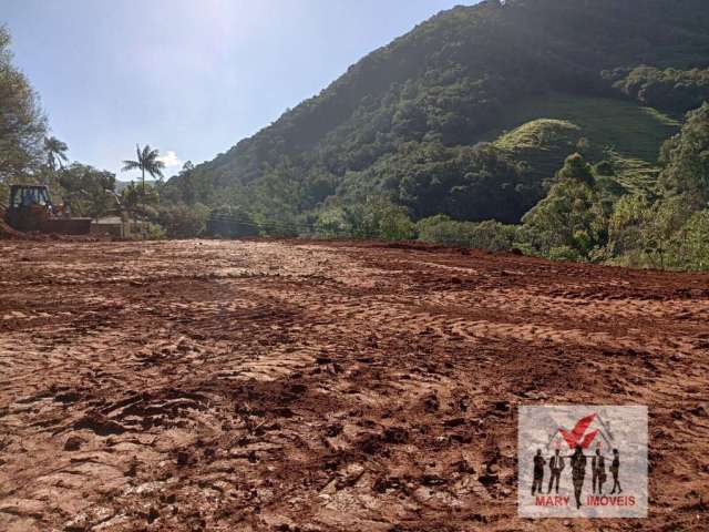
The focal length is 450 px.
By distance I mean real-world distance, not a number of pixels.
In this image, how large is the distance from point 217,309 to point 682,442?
4964mm

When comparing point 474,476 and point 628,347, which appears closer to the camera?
point 474,476

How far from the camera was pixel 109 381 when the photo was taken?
11.3 feet

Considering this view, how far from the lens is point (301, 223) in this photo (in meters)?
61.5

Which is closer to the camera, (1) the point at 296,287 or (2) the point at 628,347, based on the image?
(2) the point at 628,347

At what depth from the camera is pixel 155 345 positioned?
14.3 feet

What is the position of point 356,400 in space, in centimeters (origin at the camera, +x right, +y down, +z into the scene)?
(1, 96, 321)

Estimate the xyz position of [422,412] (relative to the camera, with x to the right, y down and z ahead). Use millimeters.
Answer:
(461, 993, 3045)

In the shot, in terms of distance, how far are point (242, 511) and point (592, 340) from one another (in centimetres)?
407

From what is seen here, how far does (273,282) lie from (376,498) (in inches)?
247

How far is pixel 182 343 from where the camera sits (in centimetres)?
443

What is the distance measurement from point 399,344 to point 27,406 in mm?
3069

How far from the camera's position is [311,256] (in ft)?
40.5

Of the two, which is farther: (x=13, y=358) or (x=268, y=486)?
(x=13, y=358)

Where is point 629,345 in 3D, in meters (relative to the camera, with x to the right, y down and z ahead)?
(2.79, 0.80, 4.57)

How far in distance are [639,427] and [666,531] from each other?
1.01 metres

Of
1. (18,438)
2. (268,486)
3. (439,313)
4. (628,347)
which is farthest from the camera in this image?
(439,313)

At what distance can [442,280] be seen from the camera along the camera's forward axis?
8539mm

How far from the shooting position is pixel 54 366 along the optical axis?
377cm

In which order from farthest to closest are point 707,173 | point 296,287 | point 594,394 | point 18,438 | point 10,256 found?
point 707,173 → point 10,256 → point 296,287 → point 594,394 → point 18,438

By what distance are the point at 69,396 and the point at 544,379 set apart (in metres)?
3.55

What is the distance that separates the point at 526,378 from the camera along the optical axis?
3.62 metres

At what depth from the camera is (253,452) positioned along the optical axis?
2506 millimetres
